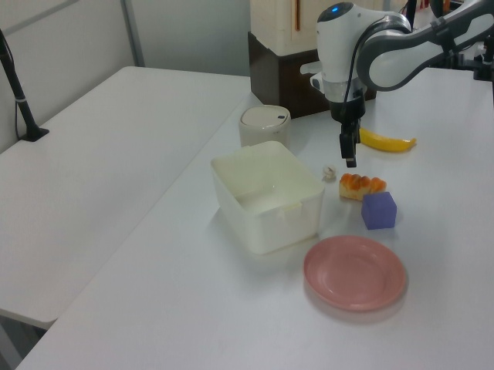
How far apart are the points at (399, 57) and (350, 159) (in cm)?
29.6
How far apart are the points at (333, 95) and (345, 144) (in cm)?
11.0
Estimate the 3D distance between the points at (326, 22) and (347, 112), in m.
0.200
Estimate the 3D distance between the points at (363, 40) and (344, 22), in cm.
4.8
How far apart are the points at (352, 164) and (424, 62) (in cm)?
30.4
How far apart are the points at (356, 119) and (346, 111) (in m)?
0.032
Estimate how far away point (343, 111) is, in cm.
99.1
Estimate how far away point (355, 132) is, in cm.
103.1
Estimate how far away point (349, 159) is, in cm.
105.0
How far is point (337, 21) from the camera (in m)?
0.866
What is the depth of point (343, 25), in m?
0.868
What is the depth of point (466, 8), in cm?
76.5
